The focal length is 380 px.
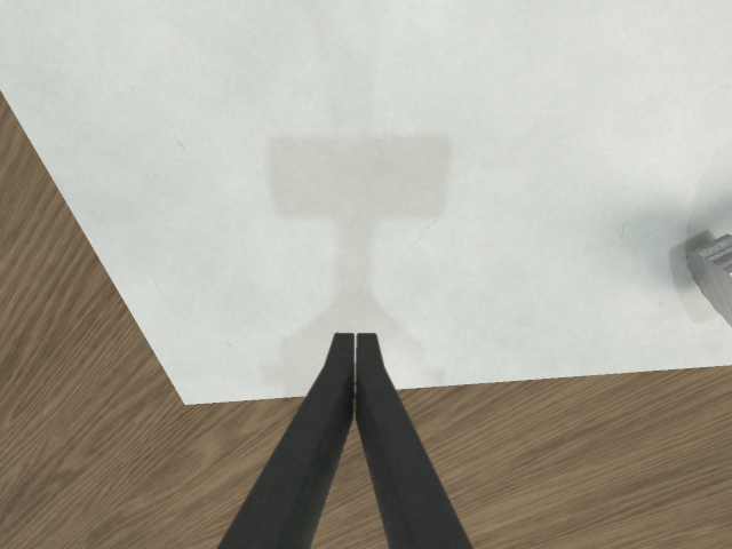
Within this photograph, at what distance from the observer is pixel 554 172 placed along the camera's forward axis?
15.7 cm

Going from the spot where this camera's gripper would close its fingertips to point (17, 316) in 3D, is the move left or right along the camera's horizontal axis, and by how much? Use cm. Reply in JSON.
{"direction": "left", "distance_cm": 19.3}

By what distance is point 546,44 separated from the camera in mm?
134

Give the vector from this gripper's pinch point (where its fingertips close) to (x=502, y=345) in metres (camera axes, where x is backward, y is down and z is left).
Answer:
(-0.075, 0.009, -0.078)

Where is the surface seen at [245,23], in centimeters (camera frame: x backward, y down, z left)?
(-13.6, -9.0, 4.3)

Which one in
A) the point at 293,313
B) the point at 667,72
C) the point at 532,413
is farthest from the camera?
the point at 532,413

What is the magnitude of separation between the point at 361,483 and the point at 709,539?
0.276 metres

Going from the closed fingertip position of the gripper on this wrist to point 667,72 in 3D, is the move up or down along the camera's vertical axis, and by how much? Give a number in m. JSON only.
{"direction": "up", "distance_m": 0.103}

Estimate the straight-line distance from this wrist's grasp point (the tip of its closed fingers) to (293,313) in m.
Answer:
0.080

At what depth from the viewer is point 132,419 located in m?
0.255

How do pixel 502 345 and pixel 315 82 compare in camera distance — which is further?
pixel 502 345

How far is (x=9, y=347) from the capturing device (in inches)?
8.90

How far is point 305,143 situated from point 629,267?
15.8 cm

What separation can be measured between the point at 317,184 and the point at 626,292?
0.157 m

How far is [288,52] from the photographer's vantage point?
14.0 cm

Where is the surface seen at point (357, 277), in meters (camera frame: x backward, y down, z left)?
(-0.188, 0.001, 0.004)

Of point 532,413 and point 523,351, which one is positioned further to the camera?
point 532,413

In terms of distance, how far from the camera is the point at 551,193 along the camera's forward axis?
0.162 metres

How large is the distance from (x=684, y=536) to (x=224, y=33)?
1.467 ft

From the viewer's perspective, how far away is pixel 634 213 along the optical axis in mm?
164

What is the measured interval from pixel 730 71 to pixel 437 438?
229 mm

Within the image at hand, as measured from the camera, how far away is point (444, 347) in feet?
0.684

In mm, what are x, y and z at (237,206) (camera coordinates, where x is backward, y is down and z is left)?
(-172, -31, 58)

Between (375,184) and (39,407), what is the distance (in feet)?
0.895

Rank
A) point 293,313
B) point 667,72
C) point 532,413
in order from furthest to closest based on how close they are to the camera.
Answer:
point 532,413, point 293,313, point 667,72

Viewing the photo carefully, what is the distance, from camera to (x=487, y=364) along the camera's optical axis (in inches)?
8.40
